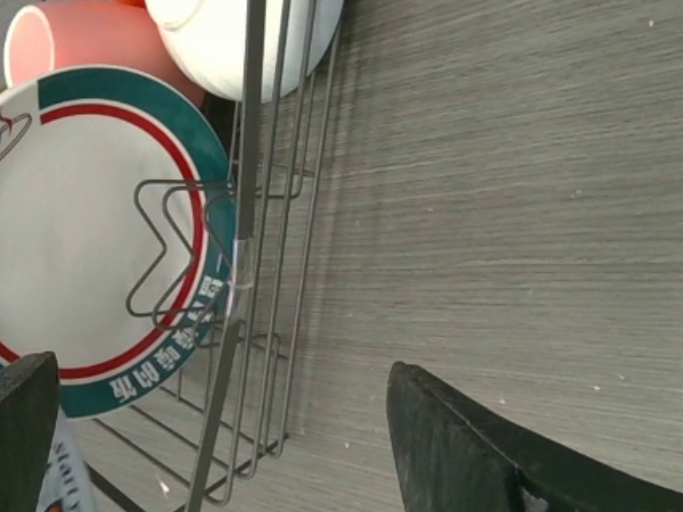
[request] In this picture, how far from the camera is the pink mug seen at (80,42)? Tell me briefly.
[reply] Roughly 36.7 centimeters from the viewpoint.
[request] From this vantage point, how far off is the surface at (599,326)? Tell me briefly.
[reply] 32.0 centimeters from the camera.
[request] Checking: how far is the surface at (311,315) from my camera right now? Tell me briefly.
[reply] 42.2 centimeters.
[request] Which one's further back, the surface at (464,77) or the surface at (2,492)? Tell me briefly.
[reply] It's the surface at (464,77).
[request] What's the camera's distance to the surface at (335,355)? Tell me briefly.
[reply] The surface at (335,355) sits about 41.1 centimeters away.
